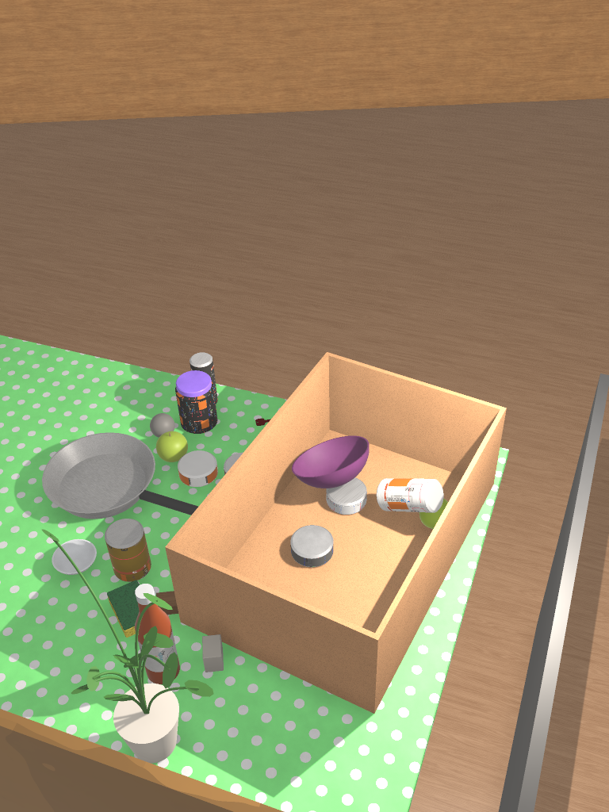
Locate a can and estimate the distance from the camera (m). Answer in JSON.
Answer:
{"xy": [128, 549], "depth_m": 1.669}

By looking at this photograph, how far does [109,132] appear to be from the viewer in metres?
4.694

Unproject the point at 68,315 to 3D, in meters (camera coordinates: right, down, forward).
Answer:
(-0.919, -0.351, 3.460)

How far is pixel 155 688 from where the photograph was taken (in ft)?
4.777

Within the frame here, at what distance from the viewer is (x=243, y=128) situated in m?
4.686

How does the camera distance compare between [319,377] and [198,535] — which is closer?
[198,535]

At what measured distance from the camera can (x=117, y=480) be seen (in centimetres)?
193.7

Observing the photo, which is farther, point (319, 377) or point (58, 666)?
point (319, 377)

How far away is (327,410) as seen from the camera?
78.21 inches

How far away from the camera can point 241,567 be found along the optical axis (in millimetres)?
1751

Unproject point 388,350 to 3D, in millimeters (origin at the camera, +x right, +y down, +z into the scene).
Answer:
(305, -201, 3243)

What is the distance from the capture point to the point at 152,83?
4692 millimetres

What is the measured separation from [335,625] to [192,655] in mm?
343

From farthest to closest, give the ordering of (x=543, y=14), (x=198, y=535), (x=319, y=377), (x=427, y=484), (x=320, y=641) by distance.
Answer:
(x=543, y=14), (x=319, y=377), (x=427, y=484), (x=198, y=535), (x=320, y=641)

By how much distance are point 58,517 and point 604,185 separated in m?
3.213

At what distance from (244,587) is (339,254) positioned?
97.03 inches

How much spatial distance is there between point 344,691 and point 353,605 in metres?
0.196

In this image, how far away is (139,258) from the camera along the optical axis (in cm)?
376.0
